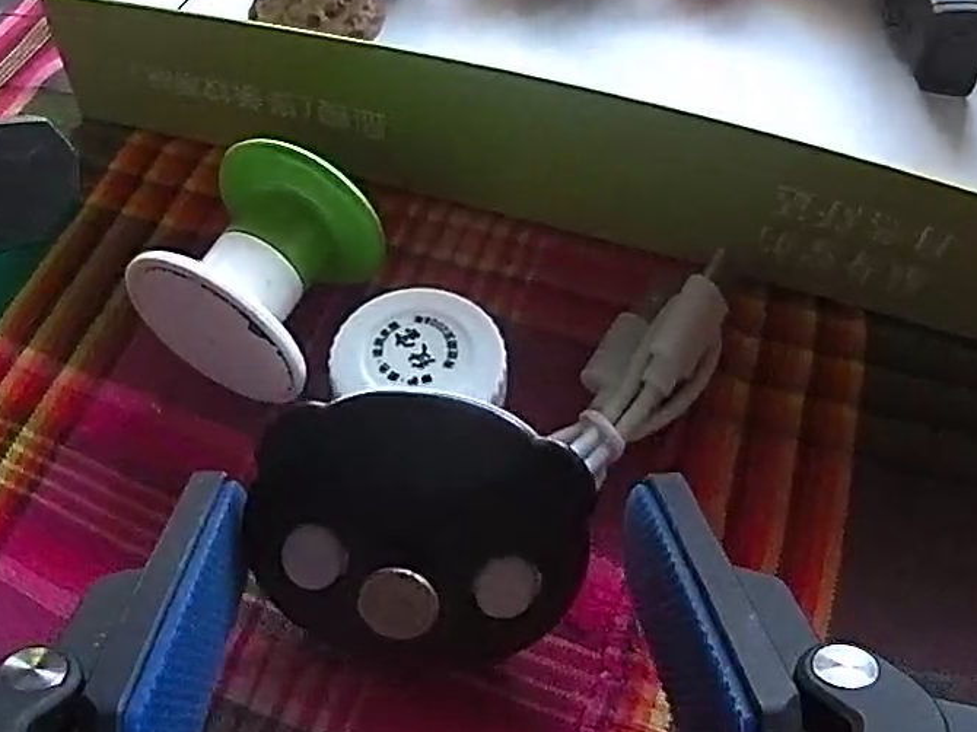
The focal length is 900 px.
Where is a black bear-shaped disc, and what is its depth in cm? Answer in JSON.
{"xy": [413, 543], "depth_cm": 11.2}
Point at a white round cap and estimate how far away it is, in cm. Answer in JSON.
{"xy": [420, 353], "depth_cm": 13.5}
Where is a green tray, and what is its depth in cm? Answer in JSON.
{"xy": [579, 150], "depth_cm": 15.4}
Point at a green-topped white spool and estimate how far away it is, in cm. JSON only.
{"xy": [260, 252], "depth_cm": 14.1}
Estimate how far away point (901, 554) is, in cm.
12.7
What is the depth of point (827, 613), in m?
0.122
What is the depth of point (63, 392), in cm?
15.4
